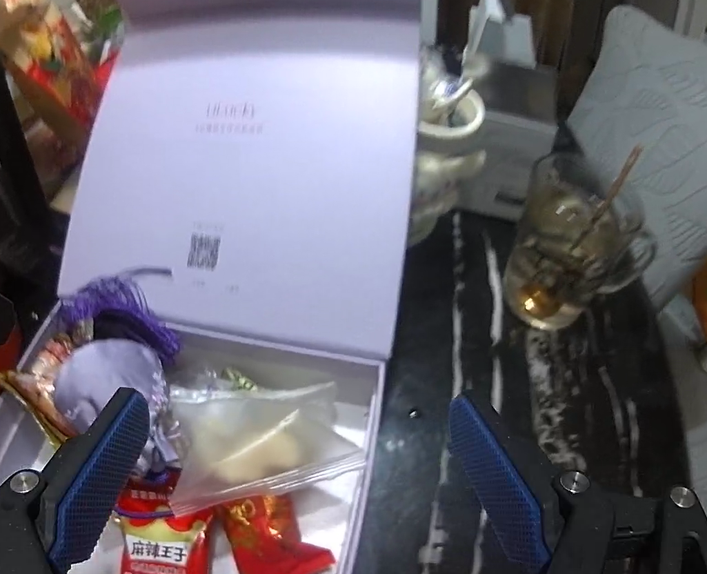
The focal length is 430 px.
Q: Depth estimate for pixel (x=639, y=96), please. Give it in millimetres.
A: 491 millimetres
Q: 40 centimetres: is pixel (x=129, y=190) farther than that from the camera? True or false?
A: False
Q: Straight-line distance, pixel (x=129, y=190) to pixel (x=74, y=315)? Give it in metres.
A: 0.087 metres
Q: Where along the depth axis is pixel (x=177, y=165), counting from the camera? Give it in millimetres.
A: 236 millimetres
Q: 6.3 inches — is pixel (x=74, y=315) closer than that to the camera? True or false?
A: False
